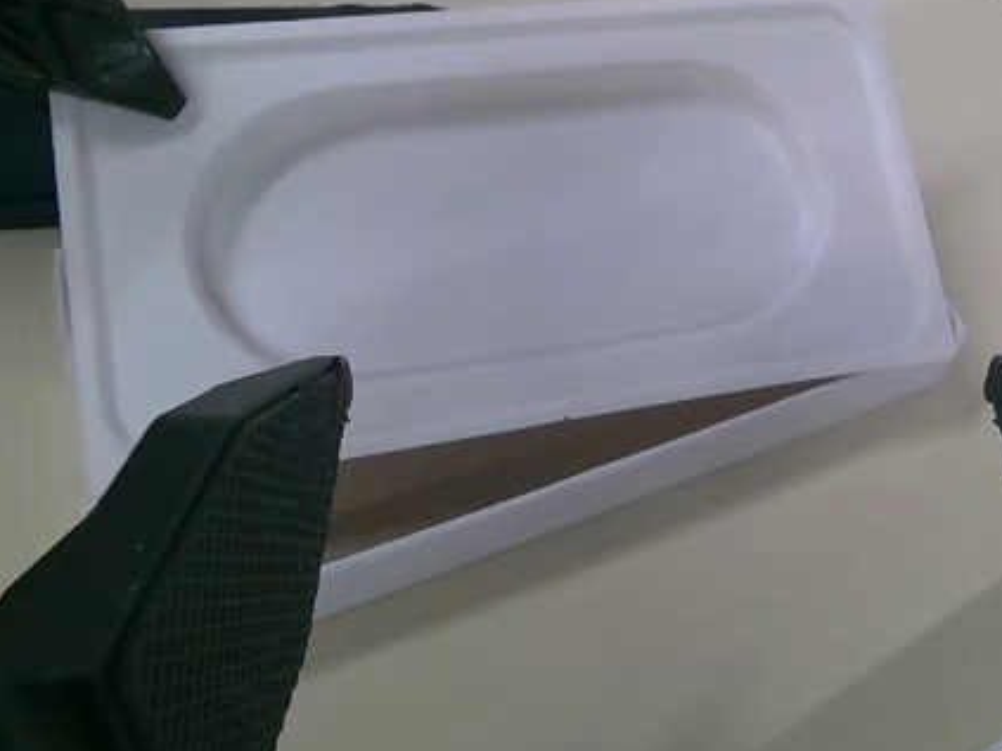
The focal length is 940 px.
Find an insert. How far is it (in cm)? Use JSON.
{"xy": [531, 230], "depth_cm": 17.9}
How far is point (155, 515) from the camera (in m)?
0.065
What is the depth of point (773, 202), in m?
0.195
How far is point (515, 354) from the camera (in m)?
0.172
